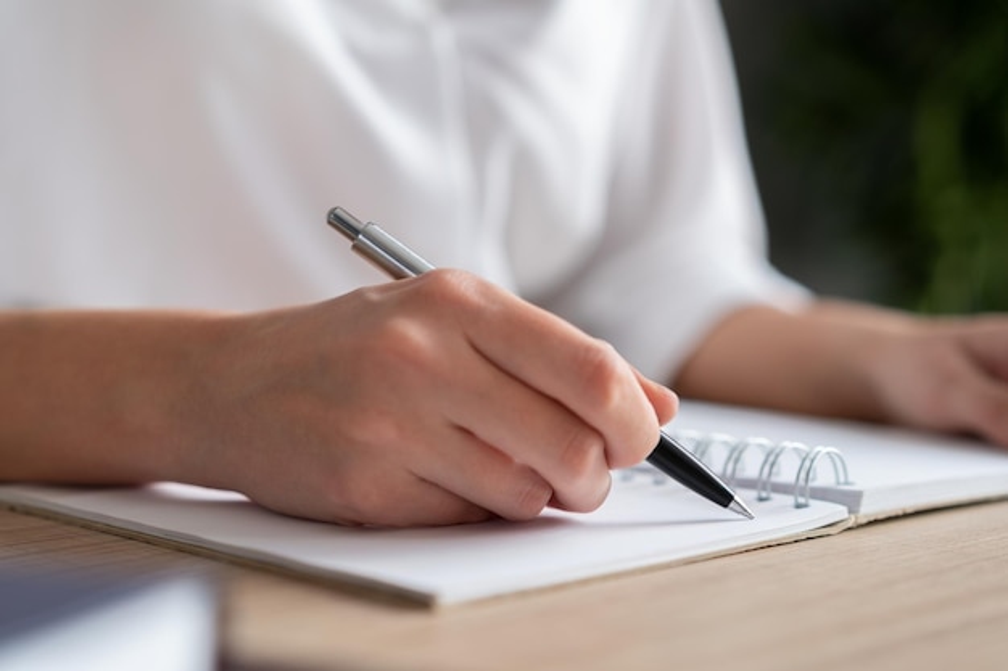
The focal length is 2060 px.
<question>How far away from the viewer does the spot at (16, 103) sit?</question>
<answer>About 68.1 centimetres from the camera.</answer>
<question>What's the camera's distance to the pen?</question>
<answer>It's about 52.3 centimetres away.</answer>
<question>Find the real distance, not the image one, between the pen at (417, 266) and the spiral binding at (767, 462).</question>
<answer>I'd say 11.3 centimetres.</answer>
<question>Work out how far the spot at (86, 102) is from the camera's viewpoint.</question>
<answer>68.9 centimetres from the camera.</answer>
<question>What's the camera depth reading for the spiral binding?</question>
<answer>Close to 55.9 centimetres.</answer>
<question>how far the spot at (116, 15) from the spot at (86, 102)</question>
<answer>About 3.2 centimetres, straight-line.</answer>
<question>camera to the spot at (116, 15) distance pls</question>
<answer>67.9 centimetres from the camera.</answer>
